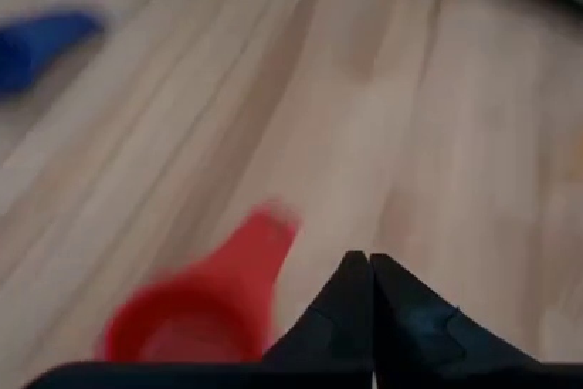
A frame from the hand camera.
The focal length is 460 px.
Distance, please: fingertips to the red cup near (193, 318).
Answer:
162 millimetres
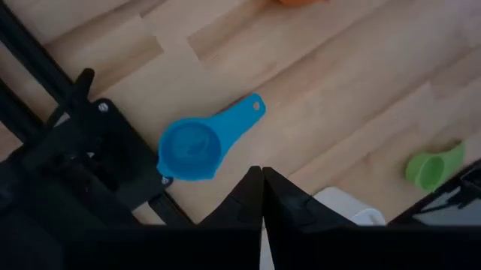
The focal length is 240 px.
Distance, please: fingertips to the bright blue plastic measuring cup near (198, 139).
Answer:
204 millimetres
